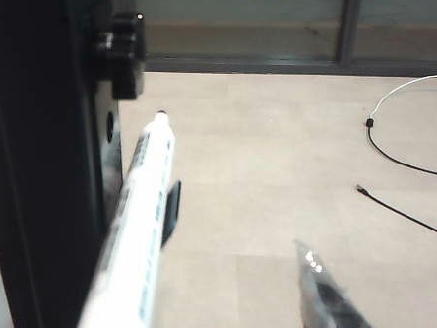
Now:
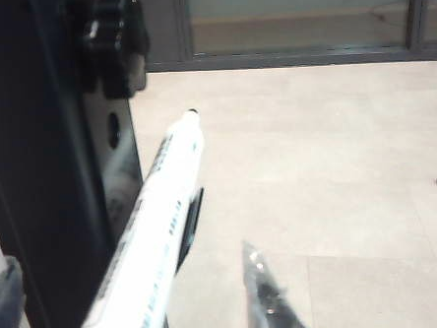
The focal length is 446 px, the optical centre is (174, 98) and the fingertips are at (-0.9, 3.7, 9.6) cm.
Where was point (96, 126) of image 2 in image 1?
[101, 122]
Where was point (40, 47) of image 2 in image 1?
[70, 54]
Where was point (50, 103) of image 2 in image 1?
[71, 101]
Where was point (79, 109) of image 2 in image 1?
[90, 107]
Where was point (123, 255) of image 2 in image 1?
[119, 236]
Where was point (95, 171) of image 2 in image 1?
[98, 162]
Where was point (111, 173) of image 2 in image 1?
[106, 165]
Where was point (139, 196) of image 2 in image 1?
[124, 186]
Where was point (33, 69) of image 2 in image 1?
[61, 71]
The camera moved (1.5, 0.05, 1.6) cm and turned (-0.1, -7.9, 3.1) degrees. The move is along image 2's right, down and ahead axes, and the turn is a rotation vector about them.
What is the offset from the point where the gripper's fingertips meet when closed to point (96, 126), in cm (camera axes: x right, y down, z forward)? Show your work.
Match in image 1: (101, 122)
Lens distortion: small
With the camera's turn undone = (101, 122) rotated by (0.1, 7.9, -3.1) degrees = (164, 123)
Parallax in x = 164 - 96 = 68 px
Pixels from centre = 164 - 174 = -10 px
Depth = (focal length · move right - pixels from centre · move ahead) / parallax = (446 · 1.5 - (-10) · 1.6) / 68 = (669 - (-16)) / 68 = 685 / 68 = 10.1 cm
Right of the camera = (x - centre x) · depth / focal length = (96 - 174) · 10.1 / 446 = -1.8 cm
Down from the camera = (y - centre y) · depth / focal length = (126 - 98) · 10.1 / 446 = 0.6 cm
Offset = (right, down, depth) - fingertips = (-1.8, 0.6, 10.1) - (-0.9, 3.7, 9.6) = (-0.9, -3.1, 0.5) cm
Would closing now pinch that exact spot? no
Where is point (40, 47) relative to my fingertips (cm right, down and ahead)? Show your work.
Match in image 1: (70, 54)
Lens distortion: small
With the camera's turn undone = (70, 54) rotated by (0.1, 7.9, -3.1) degrees = (131, 58)
Parallax in x = 131 - 40 = 91 px
Pixels from centre = 131 - 174 = -43 px
Depth = (focal length · move right - pixels from centre · move ahead) / parallax = (446 · 1.5 - (-43) · 1.6) / 91 = (669 - (-68.8)) / 91 = 737.8 / 91 = 8.1 cm
Right of the camera = (x - centre x) · depth / focal length = (40 - 174) · 8.1 / 446 = -2.4 cm
Down from the camera = (y - centre y) · depth / focal length = (47 - 98) · 8.1 / 446 = -0.9 cm
Offset = (right, down, depth) - fingertips = (-2.4, -0.9, 8.1) - (-0.9, 3.7, 9.6) = (-1.5, -4.6, -1.5) cm
Would closing now pinch that exact spot? no
